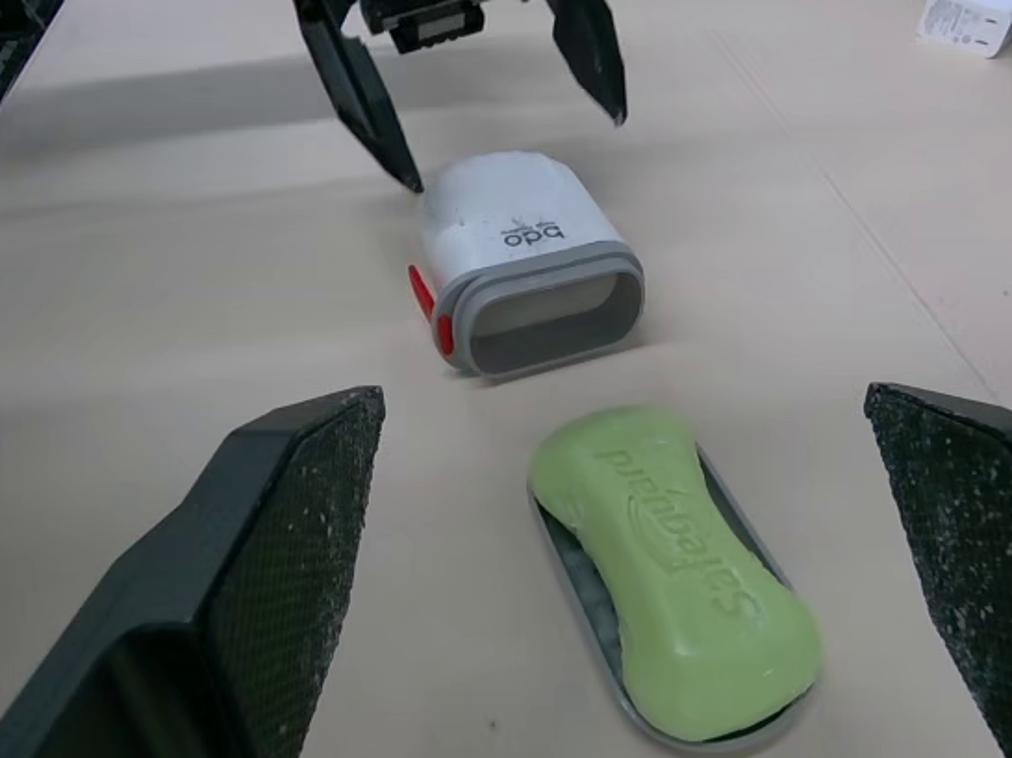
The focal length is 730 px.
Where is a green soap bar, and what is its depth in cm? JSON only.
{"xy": [721, 647], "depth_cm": 17.2}
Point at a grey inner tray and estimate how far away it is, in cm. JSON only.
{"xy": [581, 579], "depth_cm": 20.6}
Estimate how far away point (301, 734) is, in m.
0.072
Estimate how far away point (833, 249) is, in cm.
30.5
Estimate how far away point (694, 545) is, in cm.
18.7
